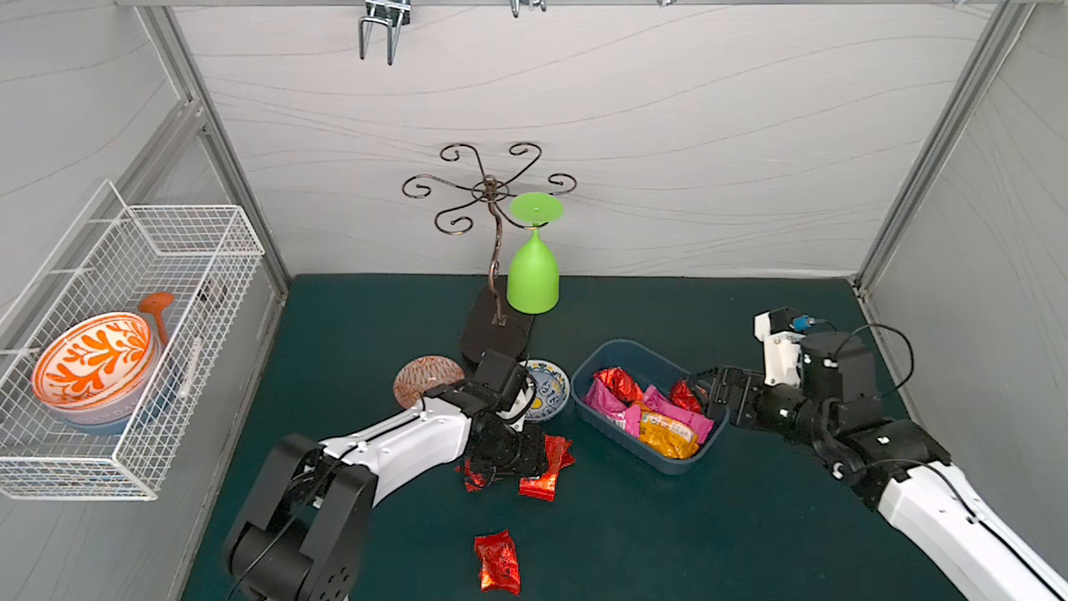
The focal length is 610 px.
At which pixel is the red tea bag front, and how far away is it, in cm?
(498, 567), 85.4 cm
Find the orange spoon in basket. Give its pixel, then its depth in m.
(156, 303), 0.753 m
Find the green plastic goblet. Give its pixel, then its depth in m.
(533, 274), 0.919 m
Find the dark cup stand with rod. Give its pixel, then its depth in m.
(497, 332), 1.140 m
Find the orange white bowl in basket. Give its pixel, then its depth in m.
(94, 372), 0.651 m
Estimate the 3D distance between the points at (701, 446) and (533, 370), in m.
0.305
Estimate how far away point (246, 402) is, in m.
1.118
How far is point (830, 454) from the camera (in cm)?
59.0
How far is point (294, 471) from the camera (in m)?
0.496
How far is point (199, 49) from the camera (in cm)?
91.3
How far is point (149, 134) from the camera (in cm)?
87.3
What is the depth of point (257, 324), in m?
1.202
